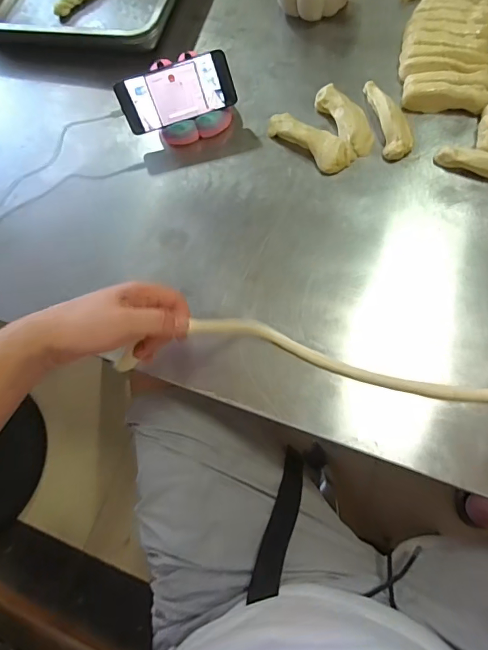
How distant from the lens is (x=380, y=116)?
1.772ft

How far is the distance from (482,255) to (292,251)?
238mm

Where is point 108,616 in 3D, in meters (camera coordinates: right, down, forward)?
(-0.346, 0.740, 1.247)

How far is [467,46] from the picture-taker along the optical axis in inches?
21.00

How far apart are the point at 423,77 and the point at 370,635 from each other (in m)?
0.65

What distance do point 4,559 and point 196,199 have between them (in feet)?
3.68

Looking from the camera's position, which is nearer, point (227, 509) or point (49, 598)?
point (227, 509)

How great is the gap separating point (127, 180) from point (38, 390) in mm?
877

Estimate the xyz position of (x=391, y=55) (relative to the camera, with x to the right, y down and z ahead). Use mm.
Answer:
(242, -444, 606)

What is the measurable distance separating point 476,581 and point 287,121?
23.95 inches

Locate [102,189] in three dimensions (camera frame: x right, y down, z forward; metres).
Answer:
(-0.212, -0.211, 0.618)

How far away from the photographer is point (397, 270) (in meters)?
0.51

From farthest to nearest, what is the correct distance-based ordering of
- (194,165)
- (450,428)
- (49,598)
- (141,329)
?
(49,598) → (194,165) → (450,428) → (141,329)

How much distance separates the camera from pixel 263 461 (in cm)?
58.2

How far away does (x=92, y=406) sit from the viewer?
1287 mm

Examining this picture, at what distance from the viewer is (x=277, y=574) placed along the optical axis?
0.50m

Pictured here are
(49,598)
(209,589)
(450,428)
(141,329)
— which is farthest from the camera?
(49,598)

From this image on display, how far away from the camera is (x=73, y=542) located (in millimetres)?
1228

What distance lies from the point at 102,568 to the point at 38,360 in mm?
1097

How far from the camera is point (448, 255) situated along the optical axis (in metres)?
0.50

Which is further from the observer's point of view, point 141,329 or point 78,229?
point 78,229

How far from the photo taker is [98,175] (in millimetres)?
621

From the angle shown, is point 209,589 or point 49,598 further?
point 49,598
